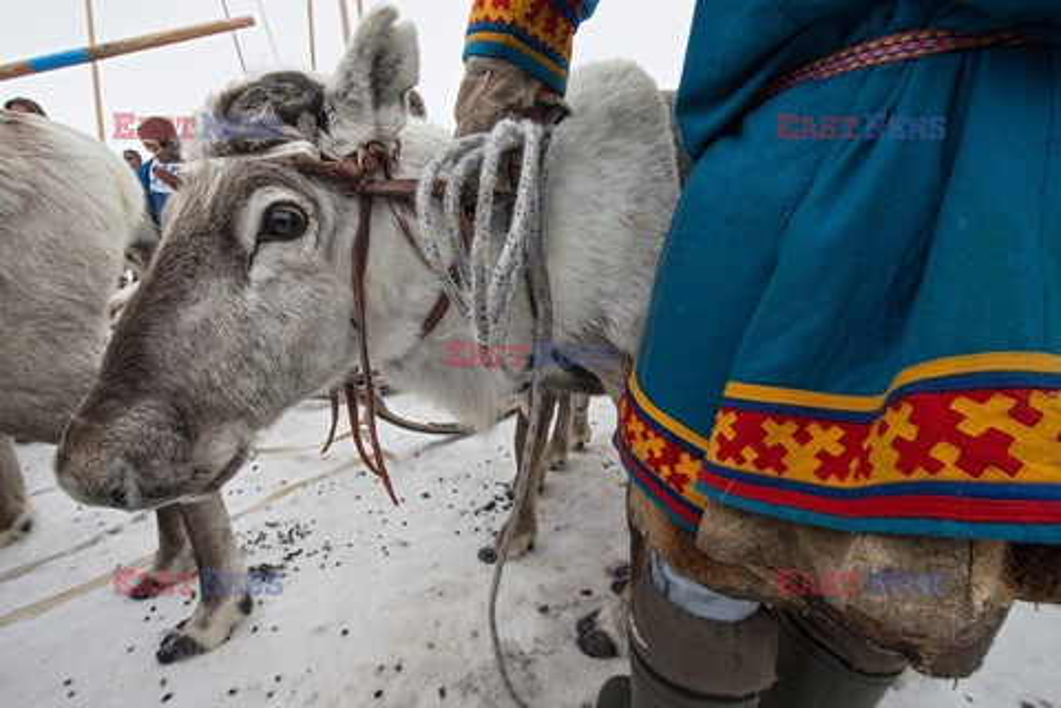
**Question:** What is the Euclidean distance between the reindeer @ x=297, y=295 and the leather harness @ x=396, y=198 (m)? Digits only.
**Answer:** 0.166

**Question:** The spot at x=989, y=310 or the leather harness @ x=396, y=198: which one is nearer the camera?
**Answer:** spot at x=989, y=310

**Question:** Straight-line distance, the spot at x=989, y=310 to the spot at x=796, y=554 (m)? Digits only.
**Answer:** 0.217

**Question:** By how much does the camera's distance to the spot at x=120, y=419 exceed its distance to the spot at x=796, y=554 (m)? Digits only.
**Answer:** 0.176

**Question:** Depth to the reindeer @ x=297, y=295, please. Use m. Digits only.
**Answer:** 0.643

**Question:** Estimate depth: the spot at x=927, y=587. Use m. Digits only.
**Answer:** 0.384

